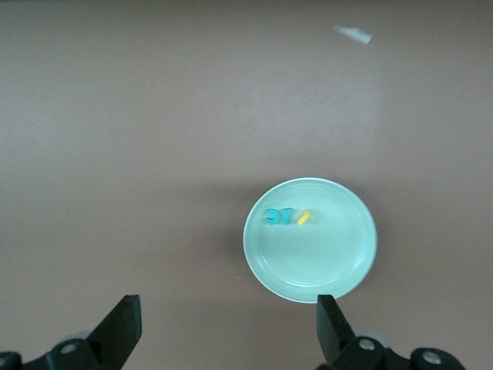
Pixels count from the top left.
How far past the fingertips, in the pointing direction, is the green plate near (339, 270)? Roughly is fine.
30 centimeters

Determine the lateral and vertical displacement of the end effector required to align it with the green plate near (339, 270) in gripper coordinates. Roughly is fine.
Right: 15 centimeters, down: 9 centimeters

